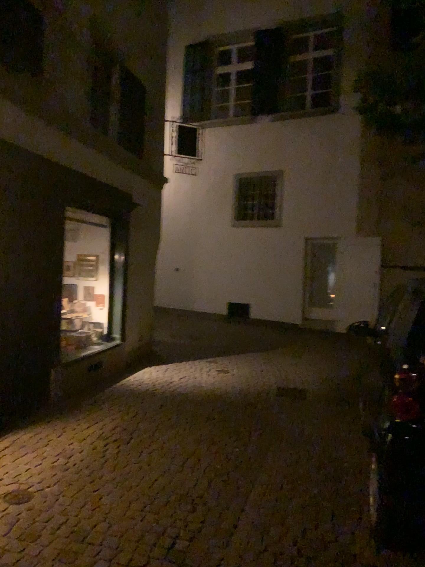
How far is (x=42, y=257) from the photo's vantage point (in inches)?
179

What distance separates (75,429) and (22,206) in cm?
199

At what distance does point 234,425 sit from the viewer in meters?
4.50

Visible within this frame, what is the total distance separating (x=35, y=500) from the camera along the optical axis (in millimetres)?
2922

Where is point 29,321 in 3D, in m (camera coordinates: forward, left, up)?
(4.31, 1.67, -0.40)

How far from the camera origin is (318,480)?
3.46 metres

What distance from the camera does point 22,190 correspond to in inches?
159

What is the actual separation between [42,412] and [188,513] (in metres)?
2.09

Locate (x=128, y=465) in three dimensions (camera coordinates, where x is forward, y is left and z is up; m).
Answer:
(3.51, 0.62, -1.40)

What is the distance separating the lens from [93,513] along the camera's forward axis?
2.83 metres

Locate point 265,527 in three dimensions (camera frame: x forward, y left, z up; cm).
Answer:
(283, -32, -149)

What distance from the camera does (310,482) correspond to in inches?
135

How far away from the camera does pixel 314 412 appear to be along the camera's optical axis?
4.91 meters

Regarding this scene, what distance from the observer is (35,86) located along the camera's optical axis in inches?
162

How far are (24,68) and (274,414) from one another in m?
3.99

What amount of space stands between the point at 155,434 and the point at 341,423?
5.97 feet
